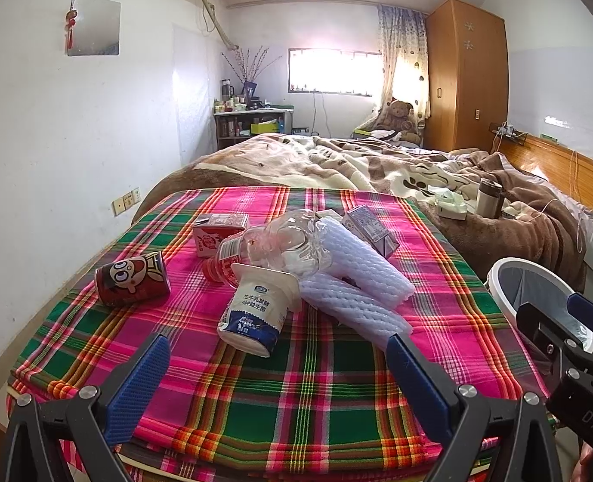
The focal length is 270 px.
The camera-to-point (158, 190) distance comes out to 760 mm.
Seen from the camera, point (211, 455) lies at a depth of 125 mm.
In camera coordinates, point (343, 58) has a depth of 2264 mm.
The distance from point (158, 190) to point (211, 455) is 805 mm.
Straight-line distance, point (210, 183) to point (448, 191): 702 mm.
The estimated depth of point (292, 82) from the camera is 2448 mm.
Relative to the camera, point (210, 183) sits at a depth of 741 mm.
